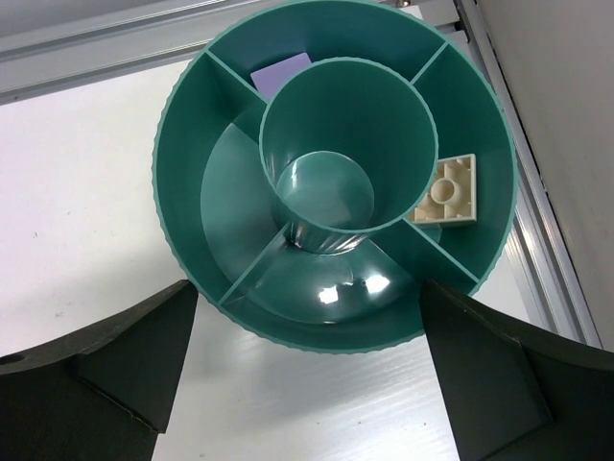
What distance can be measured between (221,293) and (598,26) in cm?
26.4

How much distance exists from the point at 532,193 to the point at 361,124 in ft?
0.614

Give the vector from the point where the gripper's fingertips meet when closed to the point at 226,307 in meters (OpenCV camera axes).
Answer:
(-0.032, 0.008, 0.002)

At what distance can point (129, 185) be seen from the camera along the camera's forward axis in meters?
0.239

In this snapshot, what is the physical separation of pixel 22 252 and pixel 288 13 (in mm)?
210

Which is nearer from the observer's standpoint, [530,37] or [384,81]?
[384,81]

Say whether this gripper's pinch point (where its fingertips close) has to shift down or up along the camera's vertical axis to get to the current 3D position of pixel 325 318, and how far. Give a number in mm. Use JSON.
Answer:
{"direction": "down", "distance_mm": 24}

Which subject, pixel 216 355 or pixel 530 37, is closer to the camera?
pixel 216 355

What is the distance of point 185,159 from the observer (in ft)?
0.590

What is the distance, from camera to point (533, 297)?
26.5 cm

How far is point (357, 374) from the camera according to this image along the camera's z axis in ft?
0.768

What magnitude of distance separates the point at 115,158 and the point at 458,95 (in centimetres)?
20.6

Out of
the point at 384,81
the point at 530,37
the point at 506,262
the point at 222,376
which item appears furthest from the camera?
the point at 530,37

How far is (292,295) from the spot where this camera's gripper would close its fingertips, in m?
0.062

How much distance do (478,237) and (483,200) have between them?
1.8cm

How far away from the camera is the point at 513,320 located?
0.329 ft

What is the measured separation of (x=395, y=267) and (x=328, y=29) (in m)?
0.127

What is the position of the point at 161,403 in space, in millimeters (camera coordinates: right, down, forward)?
(-46, 51, 114)

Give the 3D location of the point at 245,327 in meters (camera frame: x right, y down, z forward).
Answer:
(-0.027, 0.035, 0.146)

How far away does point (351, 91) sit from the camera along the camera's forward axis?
15.3 centimetres

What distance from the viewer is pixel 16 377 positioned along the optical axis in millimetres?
59

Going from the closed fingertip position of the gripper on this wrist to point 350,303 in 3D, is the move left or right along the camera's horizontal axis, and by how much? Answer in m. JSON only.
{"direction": "right", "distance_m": 0.023}

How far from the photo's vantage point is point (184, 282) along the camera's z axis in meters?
0.140

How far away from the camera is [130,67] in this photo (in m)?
0.272

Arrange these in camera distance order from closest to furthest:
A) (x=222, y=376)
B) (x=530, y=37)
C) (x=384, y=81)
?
1. (x=384, y=81)
2. (x=222, y=376)
3. (x=530, y=37)

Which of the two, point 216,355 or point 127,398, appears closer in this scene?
point 127,398

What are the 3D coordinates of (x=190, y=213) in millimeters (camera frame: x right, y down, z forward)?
(-61, -11, 185)
